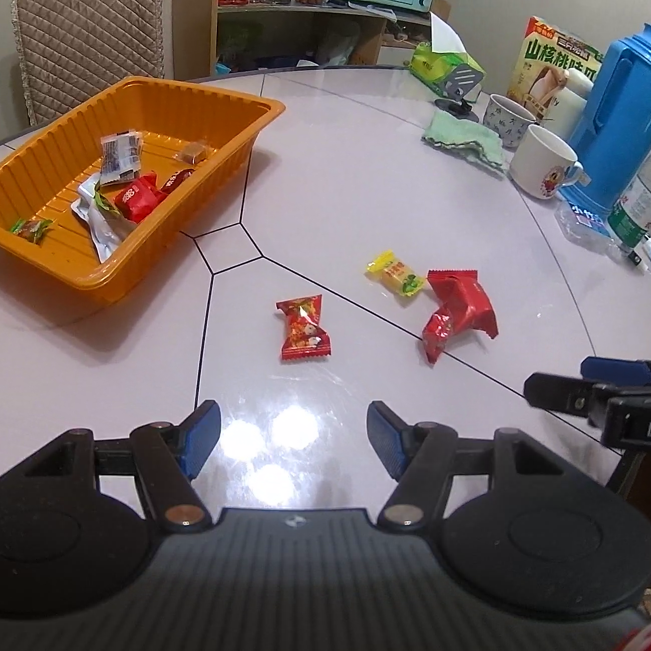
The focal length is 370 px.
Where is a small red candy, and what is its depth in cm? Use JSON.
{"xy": [304, 327], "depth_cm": 24.9}
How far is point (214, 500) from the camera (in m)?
0.199
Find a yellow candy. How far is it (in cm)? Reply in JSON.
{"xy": [394, 274], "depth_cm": 29.3}
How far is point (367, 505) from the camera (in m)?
0.208
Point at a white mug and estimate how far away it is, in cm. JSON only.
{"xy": [542, 159], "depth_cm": 37.9}
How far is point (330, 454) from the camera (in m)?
0.224
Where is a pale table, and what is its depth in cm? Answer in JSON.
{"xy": [353, 165], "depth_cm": 39.7}
